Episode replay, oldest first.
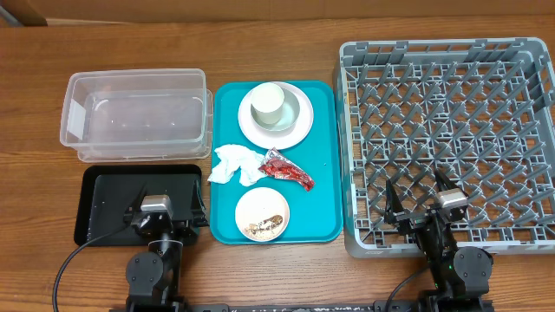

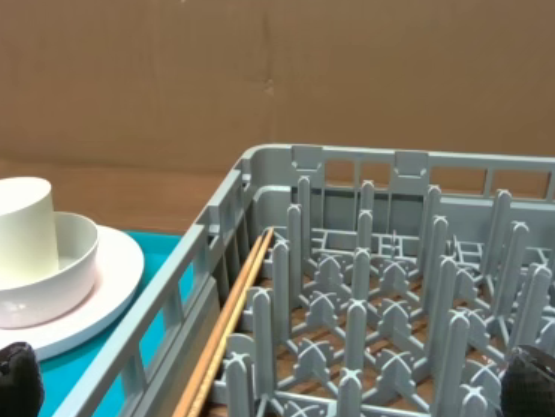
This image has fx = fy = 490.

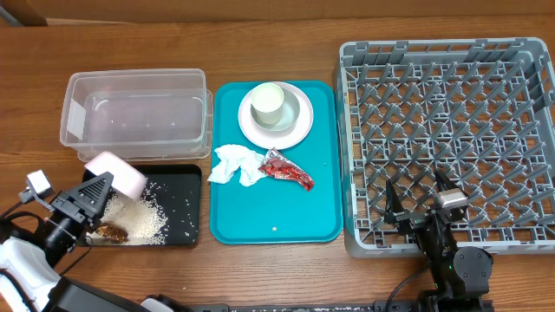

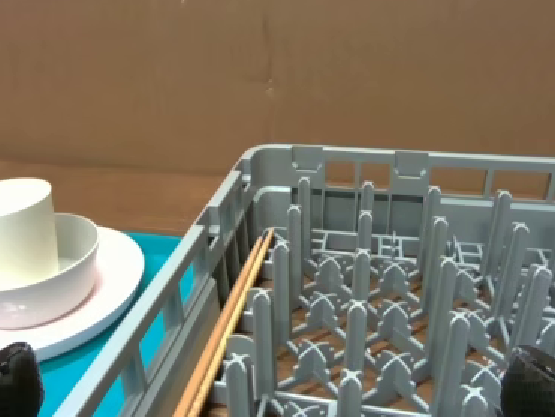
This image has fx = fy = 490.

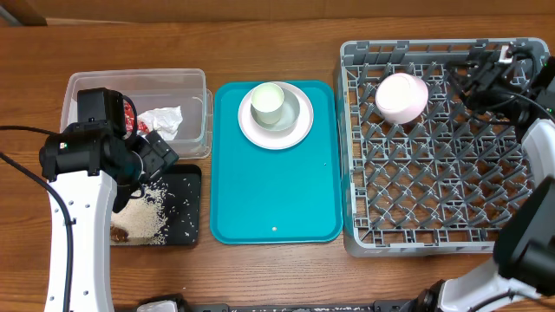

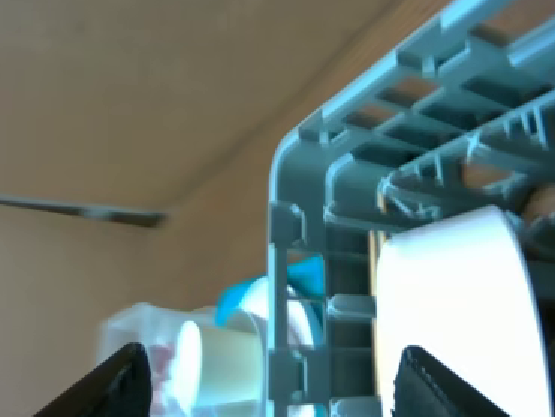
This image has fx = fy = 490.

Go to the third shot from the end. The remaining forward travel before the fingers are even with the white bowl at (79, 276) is 245 mm.
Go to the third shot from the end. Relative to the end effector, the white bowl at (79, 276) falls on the left.
